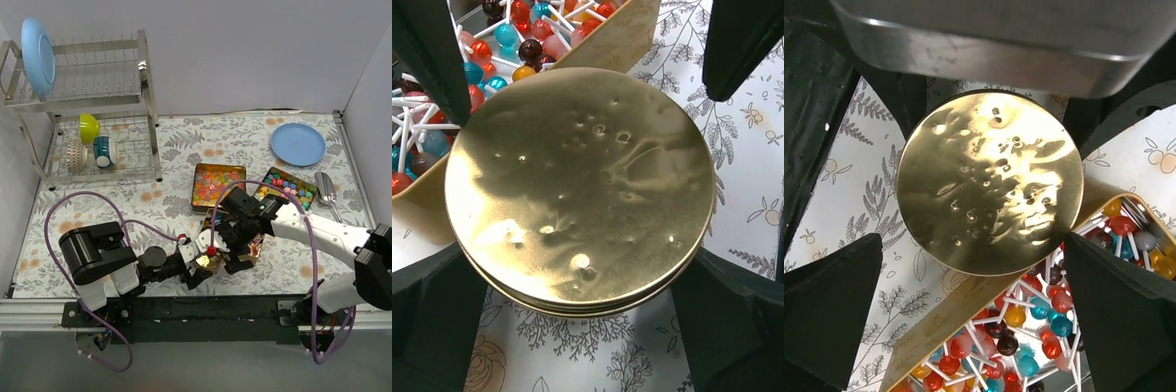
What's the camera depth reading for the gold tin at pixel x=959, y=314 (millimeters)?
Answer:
~181 mm
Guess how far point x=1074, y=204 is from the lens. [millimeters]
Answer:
~142 mm
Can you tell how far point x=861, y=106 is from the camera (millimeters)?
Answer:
~194 mm
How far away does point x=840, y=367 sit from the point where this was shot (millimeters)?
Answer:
~102 mm
